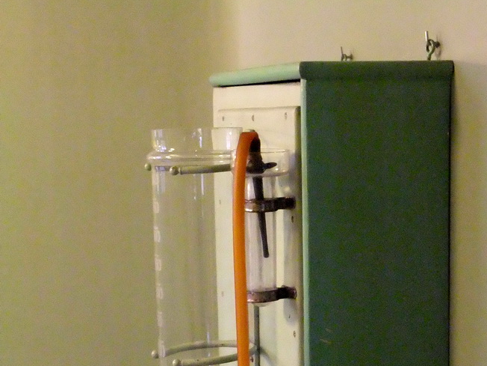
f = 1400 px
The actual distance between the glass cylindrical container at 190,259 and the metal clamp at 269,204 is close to 0.20 m.
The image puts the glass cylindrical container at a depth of 1.52 m.
